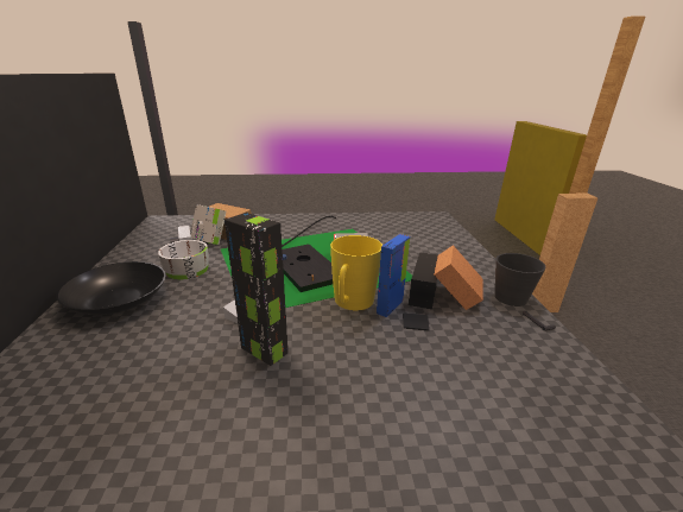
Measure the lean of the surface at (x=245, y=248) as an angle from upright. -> approx. 0°
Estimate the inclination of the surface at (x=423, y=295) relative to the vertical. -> approx. 0°
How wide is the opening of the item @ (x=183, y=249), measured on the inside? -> approx. 3.8 inches
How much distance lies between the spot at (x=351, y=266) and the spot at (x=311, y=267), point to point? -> approx. 7.8 inches
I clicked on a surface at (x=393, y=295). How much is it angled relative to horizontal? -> approx. 90°
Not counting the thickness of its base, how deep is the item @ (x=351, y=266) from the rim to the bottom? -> approx. 4.7 inches
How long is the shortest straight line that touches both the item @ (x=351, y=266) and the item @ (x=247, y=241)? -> approx. 5.1 inches
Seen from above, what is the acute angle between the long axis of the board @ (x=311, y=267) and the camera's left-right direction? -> approx. 61°
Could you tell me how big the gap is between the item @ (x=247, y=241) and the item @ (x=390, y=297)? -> approx. 7.7 inches
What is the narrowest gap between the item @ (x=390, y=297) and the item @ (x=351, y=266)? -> approx. 0.5 inches
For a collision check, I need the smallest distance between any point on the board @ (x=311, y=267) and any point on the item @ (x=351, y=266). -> approx. 1.3 inches
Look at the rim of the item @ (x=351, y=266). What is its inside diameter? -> approx. 3.7 inches
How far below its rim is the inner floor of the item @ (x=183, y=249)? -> approx. 1.9 inches
